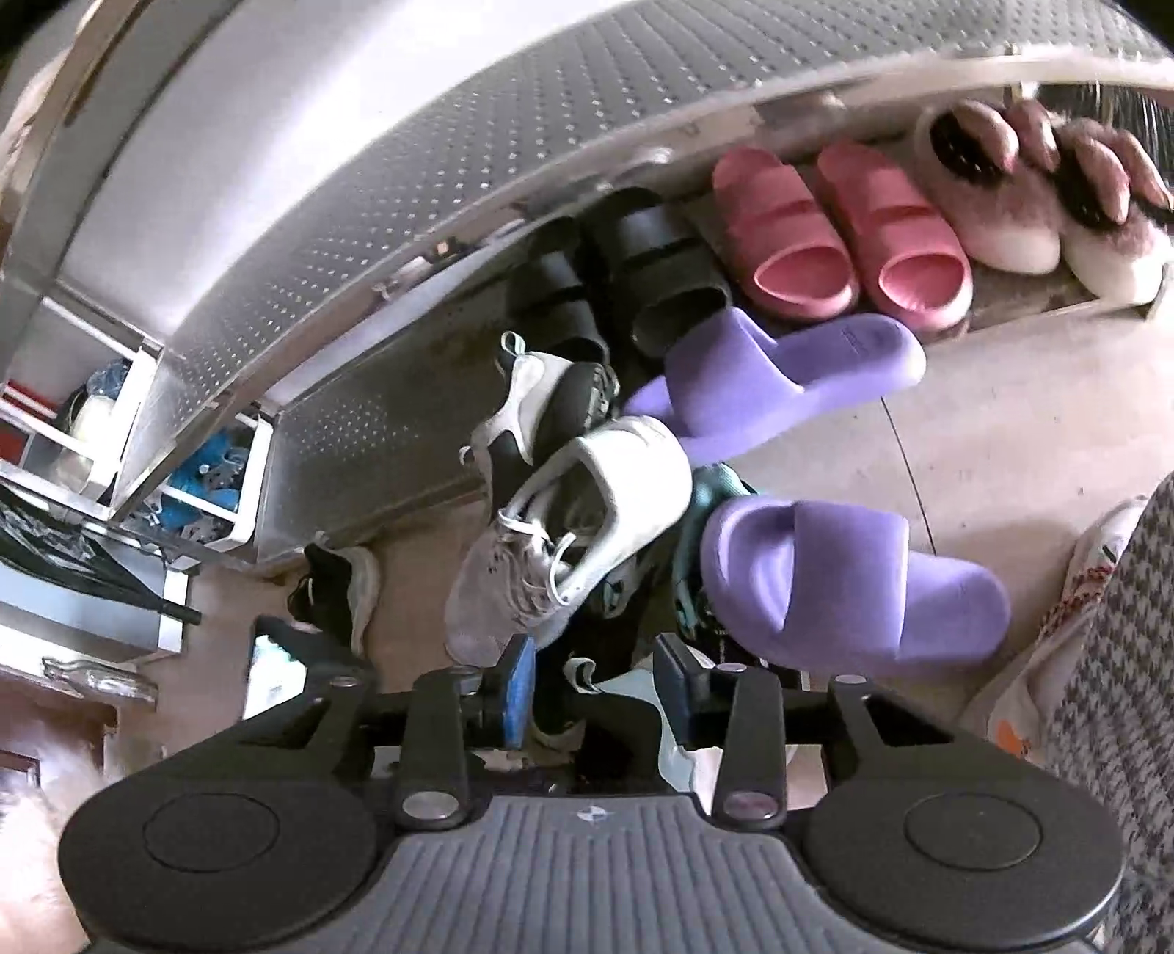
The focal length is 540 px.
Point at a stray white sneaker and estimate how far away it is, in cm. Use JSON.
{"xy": [613, 488], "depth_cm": 30.9}
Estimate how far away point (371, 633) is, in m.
0.620
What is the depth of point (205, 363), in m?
0.415
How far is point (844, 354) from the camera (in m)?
0.354
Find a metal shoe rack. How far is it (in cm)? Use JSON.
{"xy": [642, 91], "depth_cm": 24.2}
